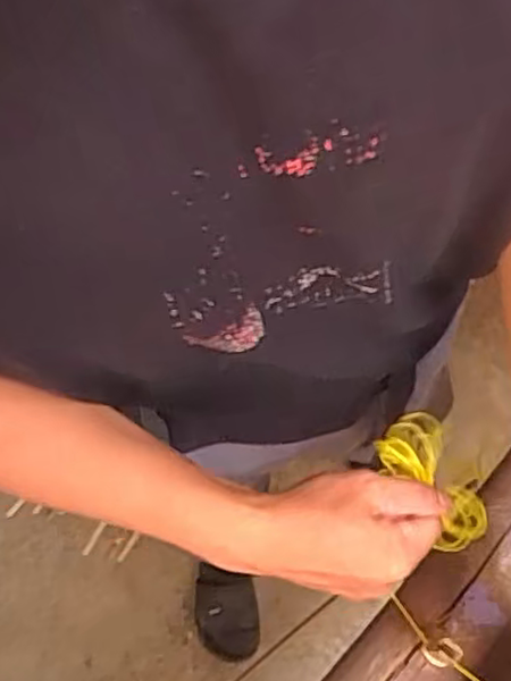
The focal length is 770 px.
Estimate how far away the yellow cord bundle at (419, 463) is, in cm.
52.1
